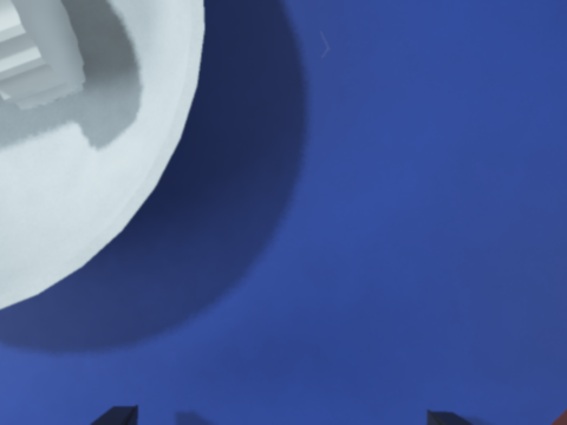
pixel (500, 154) camera depth	0.168m.
lens-to-pixel (30, 372) distance	0.164m.
the bowl seen at (19, 176) distance from lens	0.155m.
pixel (421, 129) depth value	0.166m.
pixel (416, 226) camera depth	0.168m.
